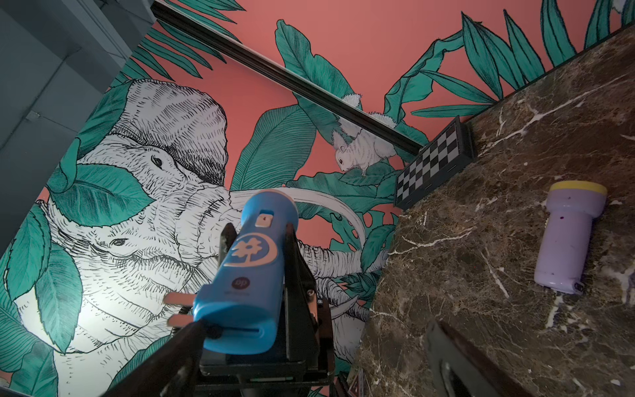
The purple flashlight — depth? about 257 millimetres
How far must the arm move sideways so the gripper is aligned with the purple flashlight? 302 millimetres to the right
